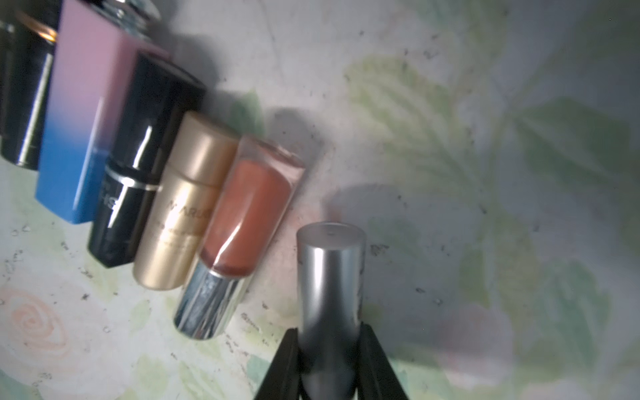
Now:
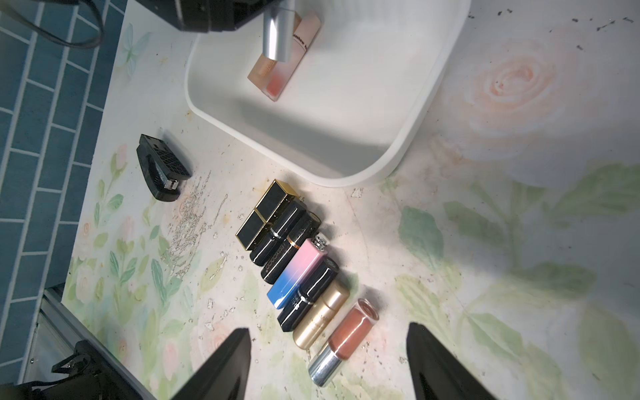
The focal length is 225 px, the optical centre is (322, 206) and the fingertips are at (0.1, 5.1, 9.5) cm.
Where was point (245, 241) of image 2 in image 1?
out of view
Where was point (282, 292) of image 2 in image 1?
[69, 180]
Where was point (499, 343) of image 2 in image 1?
[578, 158]
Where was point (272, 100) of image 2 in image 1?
out of view
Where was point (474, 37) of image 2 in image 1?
out of view
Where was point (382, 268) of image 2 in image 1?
[311, 57]
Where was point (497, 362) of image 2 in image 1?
[568, 200]
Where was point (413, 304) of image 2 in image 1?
[393, 127]
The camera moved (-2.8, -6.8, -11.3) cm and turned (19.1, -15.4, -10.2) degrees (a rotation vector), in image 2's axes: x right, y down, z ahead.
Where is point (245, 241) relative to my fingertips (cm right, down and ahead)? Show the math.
Same point in image 1: out of view, so can't triangulate
Depth by eye ~ 23.6 cm
Right of the camera ~ -8.1 cm
Down from the camera ~ 3.4 cm
From the fingertips = (right, down, depth) - fingertips = (-8.1, 3.4, 23.6) - (0.1, 5.1, 9.5) = (-8.2, -1.7, 14.1) cm
Between the fingers? no
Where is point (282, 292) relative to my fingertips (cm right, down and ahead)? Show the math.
Same point in image 1: (69, 180)
Lens distortion: small
Corrected for the turn = (69, 180) rotated by (-19.1, 15.4, 10.2) degrees = (178, 223)
Disparity in x = 178 - 282 = -104 px
Pixels from centre = 178 - 322 = -144 px
Depth = (focal length * move right - pixels from centre * move ahead) / disparity = (225 * (-2.8) - (-144) * (-11.3)) / (-104) = (-630 - 1627.2) / (-104) = -2257.2 / (-104) = 21.7 cm
Right of the camera ~ -3.9 cm
Down from the camera ~ 7.6 cm
From the fingertips = (right, down, depth) - fingertips = (-3.9, 7.6, 21.7) - (0.1, 5.1, 9.5) = (-4.0, 2.5, 12.2) cm
Between the fingers? no
